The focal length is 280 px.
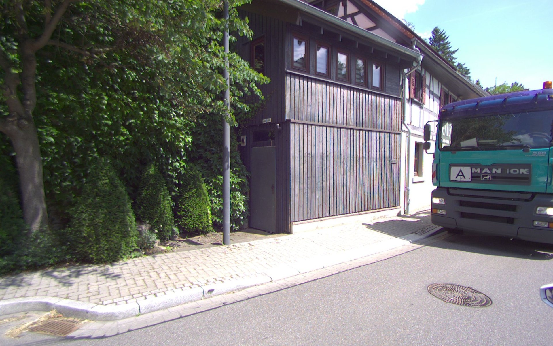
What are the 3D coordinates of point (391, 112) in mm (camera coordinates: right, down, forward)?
(3540, -1899, 8920)

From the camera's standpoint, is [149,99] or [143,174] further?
[149,99]

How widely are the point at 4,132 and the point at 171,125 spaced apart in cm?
315

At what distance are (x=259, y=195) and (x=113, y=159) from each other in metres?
3.33

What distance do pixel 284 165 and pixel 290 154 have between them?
297 millimetres

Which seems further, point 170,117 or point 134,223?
point 170,117

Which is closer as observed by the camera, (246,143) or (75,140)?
(75,140)

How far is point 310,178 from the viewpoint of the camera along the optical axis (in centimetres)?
689

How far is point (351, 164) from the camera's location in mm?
7679

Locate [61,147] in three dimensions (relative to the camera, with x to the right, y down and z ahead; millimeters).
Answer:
(-4248, -512, 5551)

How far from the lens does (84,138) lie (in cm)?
576

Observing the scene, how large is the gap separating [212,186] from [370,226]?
13.4ft

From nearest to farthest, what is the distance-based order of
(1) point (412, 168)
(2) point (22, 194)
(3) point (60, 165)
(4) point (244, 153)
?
1. (2) point (22, 194)
2. (3) point (60, 165)
3. (4) point (244, 153)
4. (1) point (412, 168)

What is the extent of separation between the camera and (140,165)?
6.42 metres

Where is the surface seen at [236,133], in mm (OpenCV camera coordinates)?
(-1158, -1077, 7691)

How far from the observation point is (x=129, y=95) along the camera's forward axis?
252 inches

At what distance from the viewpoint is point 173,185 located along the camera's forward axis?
23.0 ft

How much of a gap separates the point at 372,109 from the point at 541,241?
191 inches

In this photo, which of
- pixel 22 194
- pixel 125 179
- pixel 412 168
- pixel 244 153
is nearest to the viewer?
pixel 22 194

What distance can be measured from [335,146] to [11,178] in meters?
6.42

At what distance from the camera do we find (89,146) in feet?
18.8

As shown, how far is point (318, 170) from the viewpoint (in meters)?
7.03

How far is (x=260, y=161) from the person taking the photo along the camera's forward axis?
7.17 meters
